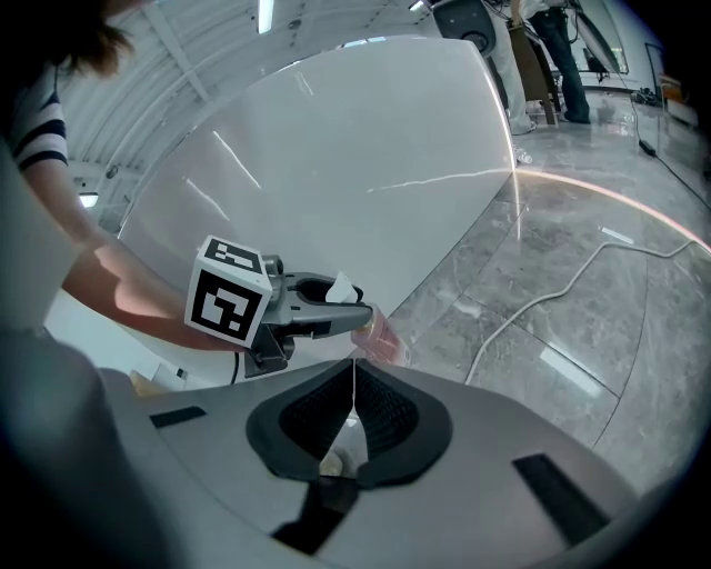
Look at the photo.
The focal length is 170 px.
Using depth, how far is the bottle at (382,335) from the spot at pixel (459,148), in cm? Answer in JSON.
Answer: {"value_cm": 51}
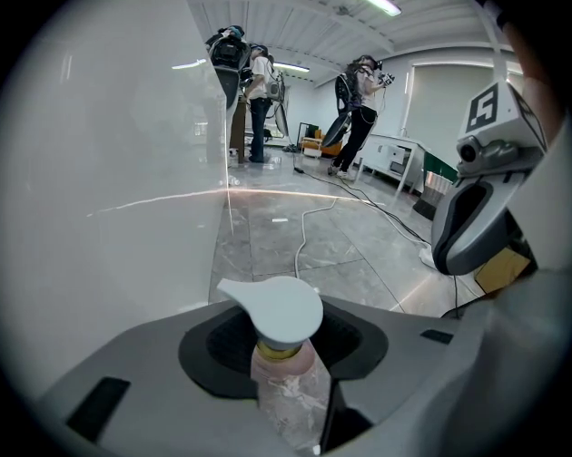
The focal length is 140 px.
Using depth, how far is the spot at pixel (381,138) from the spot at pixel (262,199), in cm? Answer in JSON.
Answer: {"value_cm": 245}
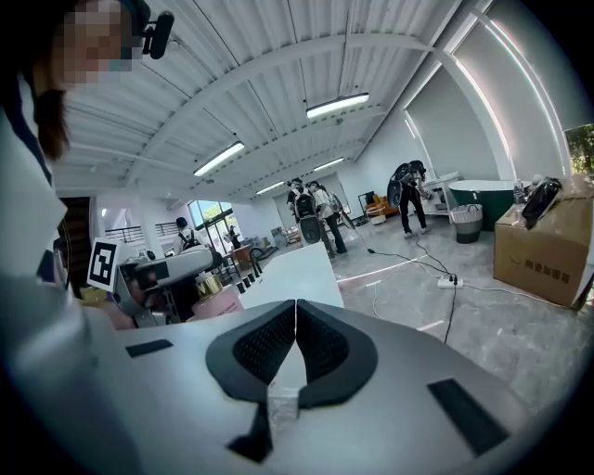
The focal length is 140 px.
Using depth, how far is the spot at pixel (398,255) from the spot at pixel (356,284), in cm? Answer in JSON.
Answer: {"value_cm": 80}
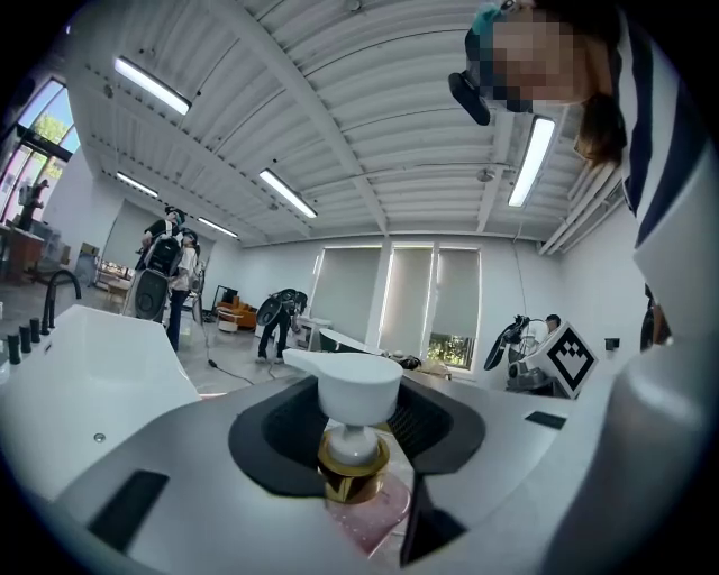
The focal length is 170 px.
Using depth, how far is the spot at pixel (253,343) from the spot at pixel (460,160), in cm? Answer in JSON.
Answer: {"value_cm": 460}
